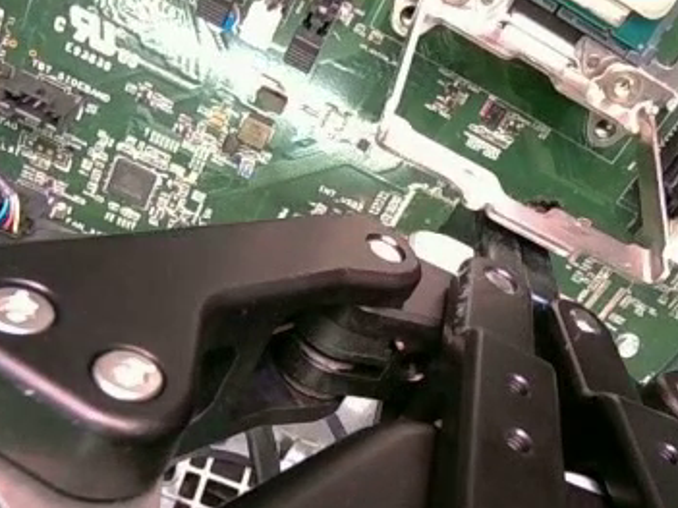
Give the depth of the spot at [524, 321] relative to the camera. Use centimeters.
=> I'd estimate 11.5 centimeters.
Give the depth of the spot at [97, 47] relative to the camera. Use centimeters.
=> I'd estimate 19.4 centimeters.
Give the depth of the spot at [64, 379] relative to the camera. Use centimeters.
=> I'd estimate 6.8 centimeters.
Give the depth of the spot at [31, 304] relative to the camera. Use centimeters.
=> I'd estimate 7.4 centimeters.
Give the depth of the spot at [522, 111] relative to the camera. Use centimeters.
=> I'd estimate 19.0 centimeters.
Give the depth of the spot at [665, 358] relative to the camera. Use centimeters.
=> I'd estimate 22.2 centimeters.
